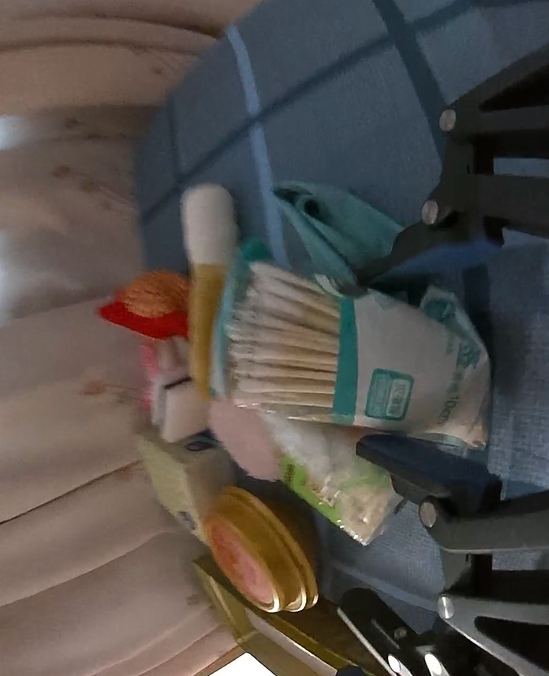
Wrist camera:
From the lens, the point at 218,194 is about 19.2 cm away.
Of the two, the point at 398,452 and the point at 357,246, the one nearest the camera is the point at 398,452.
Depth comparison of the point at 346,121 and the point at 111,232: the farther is the point at 111,232.
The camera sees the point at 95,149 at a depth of 28.8 cm.
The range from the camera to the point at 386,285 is 10.8 cm.
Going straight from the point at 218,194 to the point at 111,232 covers 19.2 cm.
